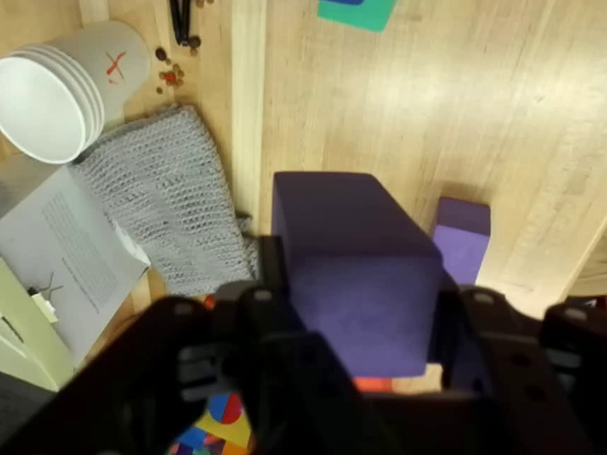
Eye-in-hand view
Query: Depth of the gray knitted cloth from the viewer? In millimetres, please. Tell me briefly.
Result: 468 millimetres.
